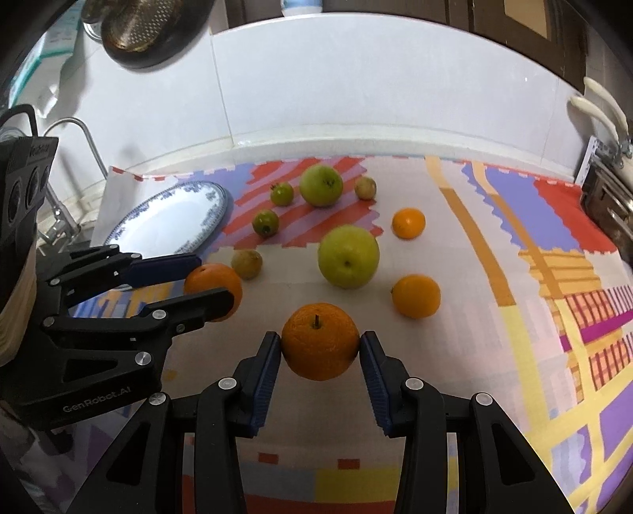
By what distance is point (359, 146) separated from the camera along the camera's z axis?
33.5 centimetres

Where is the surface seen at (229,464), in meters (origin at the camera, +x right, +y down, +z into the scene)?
(-0.022, 0.047, 0.043)

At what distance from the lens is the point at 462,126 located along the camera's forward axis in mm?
294

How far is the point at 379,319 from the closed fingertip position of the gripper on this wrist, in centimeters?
6.7

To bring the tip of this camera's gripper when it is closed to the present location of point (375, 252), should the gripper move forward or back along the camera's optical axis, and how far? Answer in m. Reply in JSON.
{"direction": "forward", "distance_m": 0.048}

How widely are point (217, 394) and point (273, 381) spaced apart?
0.029m

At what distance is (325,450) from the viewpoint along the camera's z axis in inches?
4.73

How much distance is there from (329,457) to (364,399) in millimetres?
45

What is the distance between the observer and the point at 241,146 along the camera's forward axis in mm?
343

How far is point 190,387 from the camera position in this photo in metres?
0.150

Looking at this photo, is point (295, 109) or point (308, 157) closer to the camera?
point (295, 109)

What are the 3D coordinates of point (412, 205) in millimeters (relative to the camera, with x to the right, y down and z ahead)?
(111, -81, 273)

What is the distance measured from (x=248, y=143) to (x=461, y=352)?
0.400 metres

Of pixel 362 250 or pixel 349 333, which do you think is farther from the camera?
pixel 362 250

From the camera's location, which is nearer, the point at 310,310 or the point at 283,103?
the point at 310,310

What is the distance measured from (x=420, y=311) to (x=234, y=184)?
31.1 centimetres

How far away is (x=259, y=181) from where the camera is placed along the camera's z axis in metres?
0.335

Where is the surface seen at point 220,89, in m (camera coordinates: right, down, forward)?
(-0.153, -0.279, 0.272)

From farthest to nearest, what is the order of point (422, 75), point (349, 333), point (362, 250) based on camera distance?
point (422, 75), point (362, 250), point (349, 333)

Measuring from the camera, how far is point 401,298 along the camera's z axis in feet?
0.555

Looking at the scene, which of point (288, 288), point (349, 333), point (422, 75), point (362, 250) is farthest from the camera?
point (422, 75)

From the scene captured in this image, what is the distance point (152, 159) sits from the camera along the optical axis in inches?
13.92

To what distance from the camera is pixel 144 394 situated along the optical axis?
6.6 cm

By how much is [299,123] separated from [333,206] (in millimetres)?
165

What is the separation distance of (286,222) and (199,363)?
172 mm

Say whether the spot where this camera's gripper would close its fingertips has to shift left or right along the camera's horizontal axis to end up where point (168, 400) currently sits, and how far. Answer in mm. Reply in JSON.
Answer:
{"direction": "left", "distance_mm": 52}

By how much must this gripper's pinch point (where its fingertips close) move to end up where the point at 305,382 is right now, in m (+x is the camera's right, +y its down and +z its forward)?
(-0.011, 0.038, 0.022)
